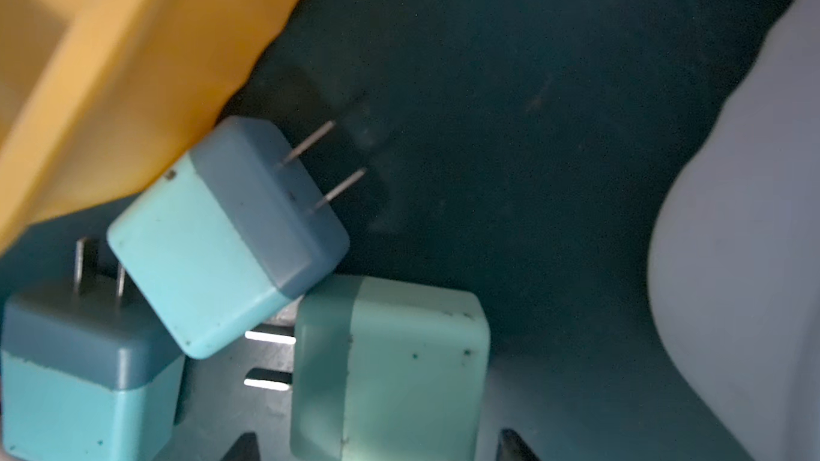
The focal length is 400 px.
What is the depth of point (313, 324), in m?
0.09
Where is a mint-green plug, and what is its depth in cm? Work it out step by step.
Pixel: (389, 380)
Edge pixels: (293, 364), (483, 391)
Size in pixels = sqrt((483 - 293)^2 + (391 - 364)^2) = 192 px
Physical size: about 4.5 cm
Distance from the camera = focal length * physical size / size in pixels = 400 * 4.5 / 192 = 9.4 cm
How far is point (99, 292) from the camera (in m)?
0.11
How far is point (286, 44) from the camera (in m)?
0.11
